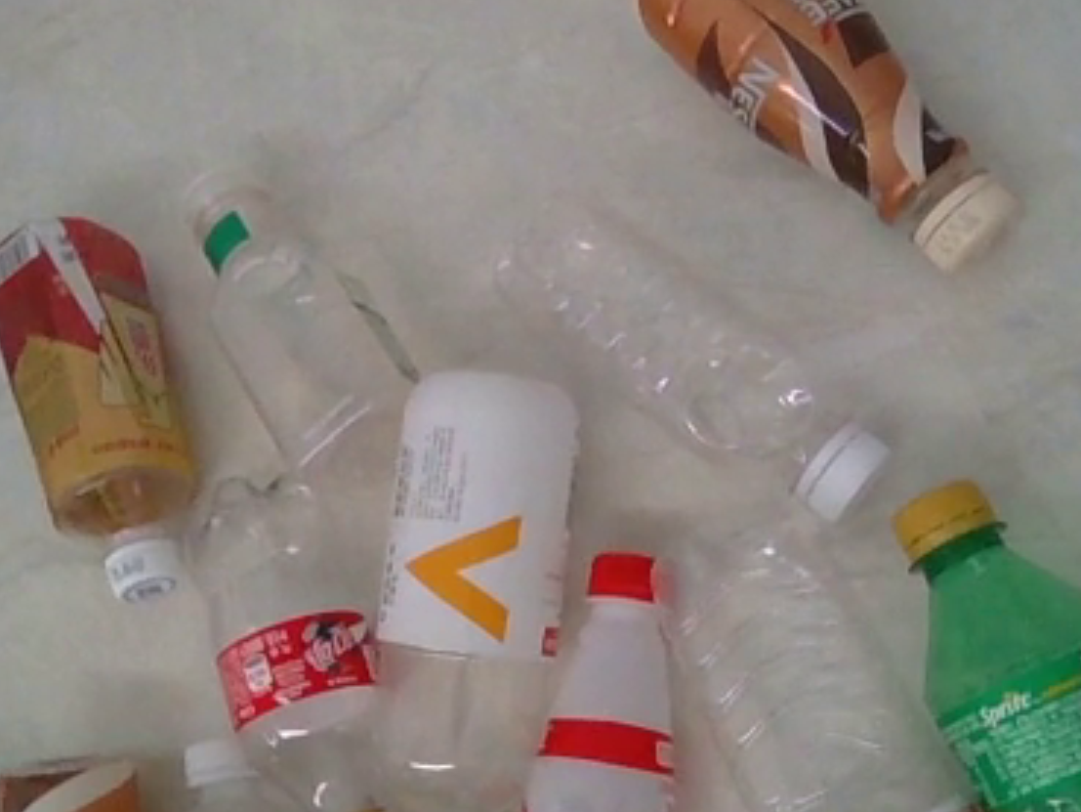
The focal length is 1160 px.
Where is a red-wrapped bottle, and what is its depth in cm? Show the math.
Location: (80, 373)
Edges: (47, 225), (153, 597)
Size in pixels = √((153 - 47)² + (597 - 225)²) = 387 px
Real size ≈ 18.0 cm
Depth = focal length × real size / size in pixels = 1160 × 18.0 / 387 = 54.0 cm
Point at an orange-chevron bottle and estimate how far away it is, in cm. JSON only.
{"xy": [476, 549], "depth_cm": 40.0}
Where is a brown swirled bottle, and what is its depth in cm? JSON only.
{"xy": [812, 51], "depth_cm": 39.2}
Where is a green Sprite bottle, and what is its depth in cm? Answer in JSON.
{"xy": [1047, 740], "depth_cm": 31.4}
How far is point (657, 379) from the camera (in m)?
0.410
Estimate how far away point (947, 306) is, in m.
0.408
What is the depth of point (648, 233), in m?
0.465
